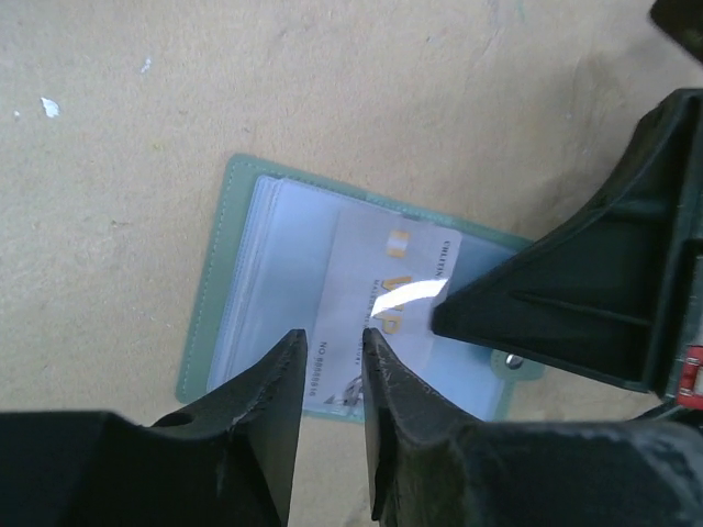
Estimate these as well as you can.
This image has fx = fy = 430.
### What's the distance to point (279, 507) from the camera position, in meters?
0.096

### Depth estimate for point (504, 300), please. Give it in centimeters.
17.0

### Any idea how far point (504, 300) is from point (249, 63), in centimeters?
13.9

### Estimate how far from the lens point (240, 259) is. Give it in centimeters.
17.7

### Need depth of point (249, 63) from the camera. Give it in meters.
0.168

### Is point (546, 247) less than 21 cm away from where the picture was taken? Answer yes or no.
yes

